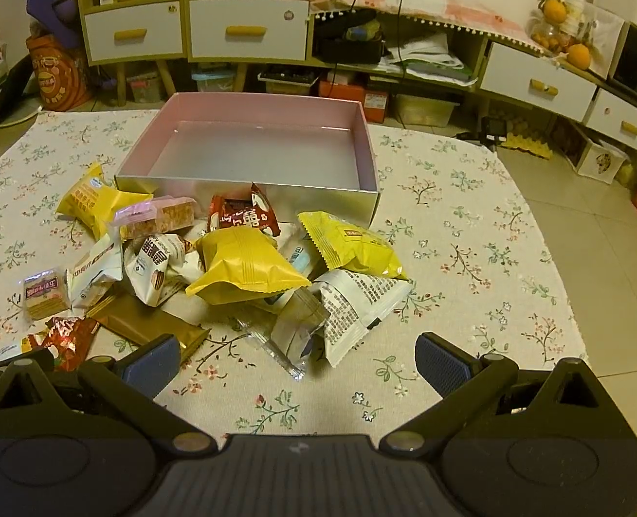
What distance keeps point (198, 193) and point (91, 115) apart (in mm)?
359

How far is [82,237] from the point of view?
0.32 metres

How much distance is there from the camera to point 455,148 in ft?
1.64

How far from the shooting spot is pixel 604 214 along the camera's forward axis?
41.09 inches

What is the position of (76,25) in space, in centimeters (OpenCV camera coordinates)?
(-87.2, -85.5, 89.4)

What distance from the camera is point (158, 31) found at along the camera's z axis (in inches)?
36.19

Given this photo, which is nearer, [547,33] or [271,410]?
[271,410]

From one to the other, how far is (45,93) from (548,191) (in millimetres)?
1975

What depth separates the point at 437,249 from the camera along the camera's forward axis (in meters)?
0.35

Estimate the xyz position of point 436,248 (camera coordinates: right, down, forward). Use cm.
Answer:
(12.0, -1.0, 35.4)

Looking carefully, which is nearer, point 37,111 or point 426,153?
point 426,153

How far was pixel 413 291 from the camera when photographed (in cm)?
31.5

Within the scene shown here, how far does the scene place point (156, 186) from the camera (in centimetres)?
31.4

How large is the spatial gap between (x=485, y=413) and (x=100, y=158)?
49.8 cm

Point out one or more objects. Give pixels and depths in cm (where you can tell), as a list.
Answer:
- yellow bag (247, 267): 22.0 cm
- white printed packet (359, 306): 23.9 cm
- clear packet (296, 335)

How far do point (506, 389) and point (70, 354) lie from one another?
26.3 centimetres

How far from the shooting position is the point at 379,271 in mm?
281

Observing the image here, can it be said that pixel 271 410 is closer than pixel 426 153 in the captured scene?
Yes
